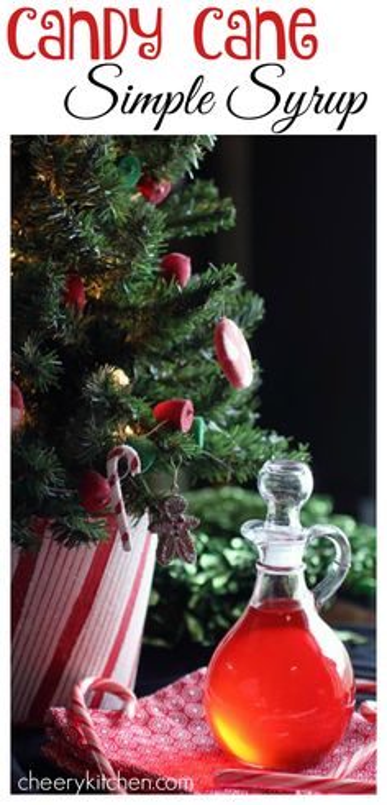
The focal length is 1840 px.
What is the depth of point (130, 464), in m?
1.098
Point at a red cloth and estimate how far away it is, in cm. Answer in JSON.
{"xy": [171, 741], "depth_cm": 111.9}
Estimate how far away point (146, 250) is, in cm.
111.6
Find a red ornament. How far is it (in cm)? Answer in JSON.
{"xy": [233, 354], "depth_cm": 109.9}
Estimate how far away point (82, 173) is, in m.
1.100
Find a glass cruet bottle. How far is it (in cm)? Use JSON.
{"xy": [284, 641], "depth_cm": 105.1}
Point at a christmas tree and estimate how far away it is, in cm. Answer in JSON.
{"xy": [123, 331], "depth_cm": 116.8}
